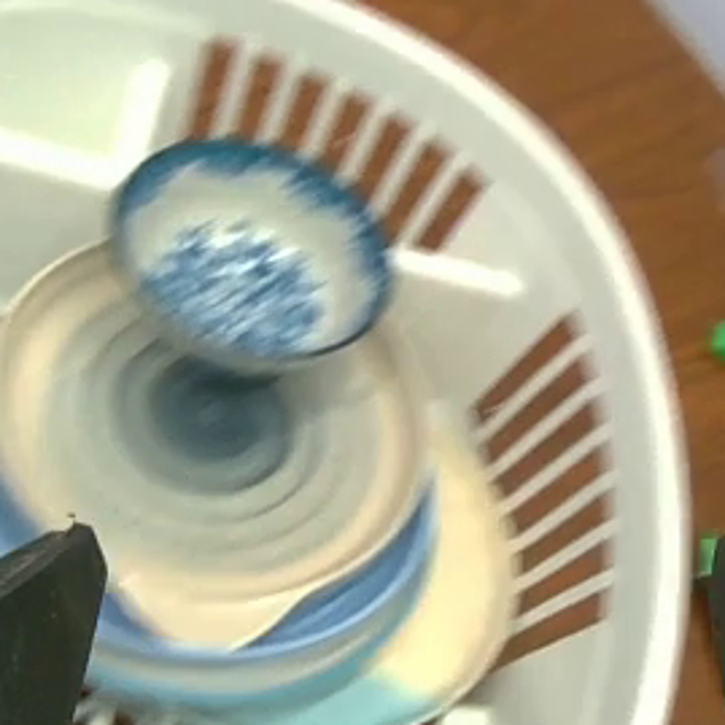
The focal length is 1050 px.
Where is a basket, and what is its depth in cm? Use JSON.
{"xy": [14, 60], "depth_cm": 44.6}
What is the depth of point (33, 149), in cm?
43.8
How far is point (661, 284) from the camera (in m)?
0.702
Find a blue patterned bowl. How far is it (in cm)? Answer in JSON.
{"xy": [254, 254], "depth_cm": 48.9}
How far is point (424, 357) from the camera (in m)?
0.530
